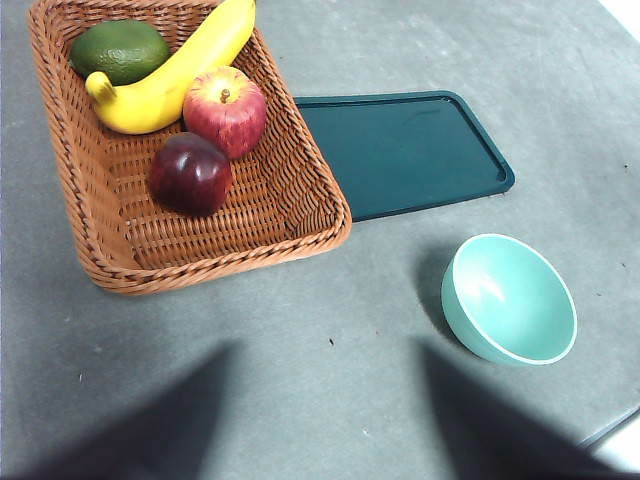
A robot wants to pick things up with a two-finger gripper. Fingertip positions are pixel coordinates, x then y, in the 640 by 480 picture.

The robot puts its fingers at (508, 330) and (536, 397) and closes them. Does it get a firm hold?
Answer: Yes

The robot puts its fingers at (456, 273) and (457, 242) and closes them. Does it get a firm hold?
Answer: No

